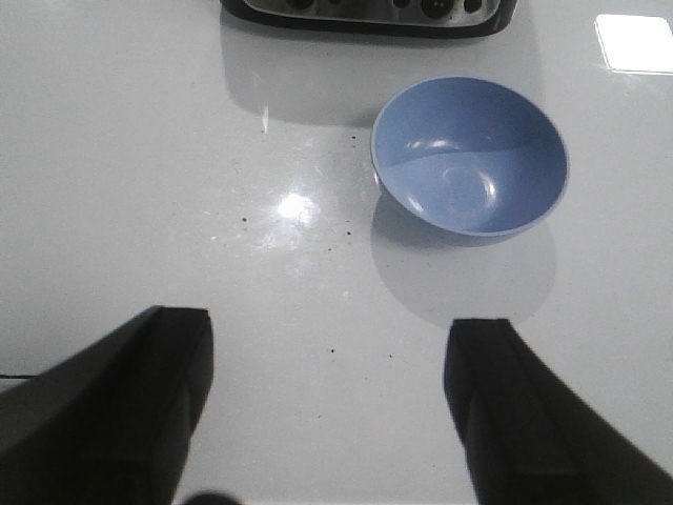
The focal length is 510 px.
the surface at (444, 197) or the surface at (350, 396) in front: surface at (350, 396)
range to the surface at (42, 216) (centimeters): 38.0
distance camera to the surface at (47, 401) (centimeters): 7.5
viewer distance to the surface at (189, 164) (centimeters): 40.7
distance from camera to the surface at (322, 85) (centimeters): 45.2
